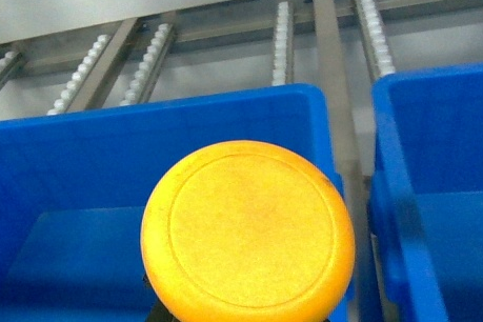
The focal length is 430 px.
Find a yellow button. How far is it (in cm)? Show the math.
Pixel: (246, 233)
Opposite edges: (141, 244), (353, 244)
Size in the image = 353 - 141 = 212 px
True size ≈ 3.6 cm
Distance = focal length · true size / size in the image = 430 · 3.6 / 212 = 7.3 cm
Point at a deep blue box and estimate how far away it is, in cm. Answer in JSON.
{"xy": [445, 201], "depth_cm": 46.5}
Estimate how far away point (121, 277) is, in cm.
51.4
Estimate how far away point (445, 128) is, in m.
0.41
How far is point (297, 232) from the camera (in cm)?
6.9
